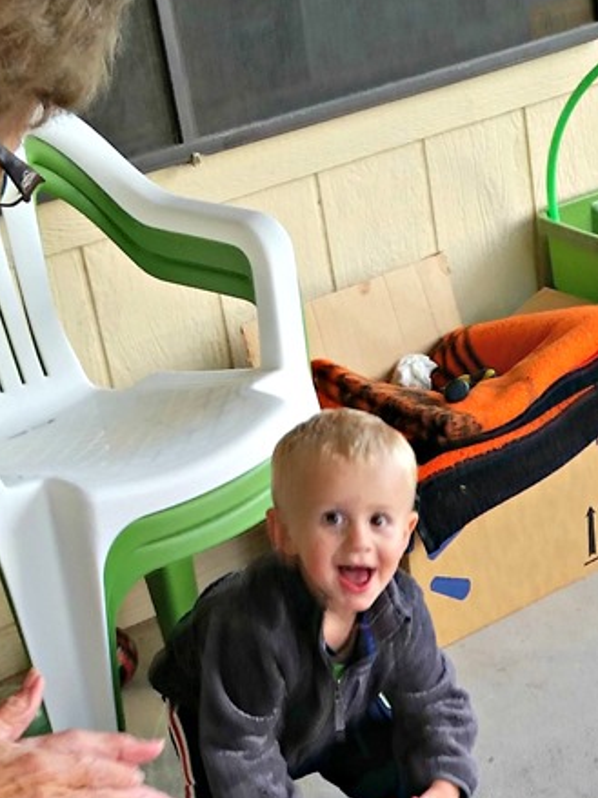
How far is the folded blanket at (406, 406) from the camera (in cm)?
272.3
